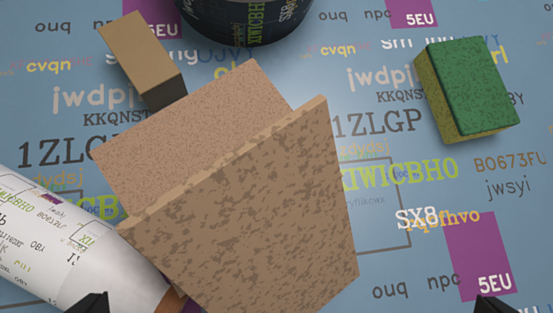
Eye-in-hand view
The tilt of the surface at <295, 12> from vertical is 8 degrees.
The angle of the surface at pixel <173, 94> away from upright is 0 degrees.
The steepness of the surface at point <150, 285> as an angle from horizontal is 46 degrees.
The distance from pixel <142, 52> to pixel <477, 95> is 28.4cm.
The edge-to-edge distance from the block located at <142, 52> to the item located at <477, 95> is 21.9cm.
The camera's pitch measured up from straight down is 17 degrees.
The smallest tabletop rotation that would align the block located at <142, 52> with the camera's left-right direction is 55 degrees.
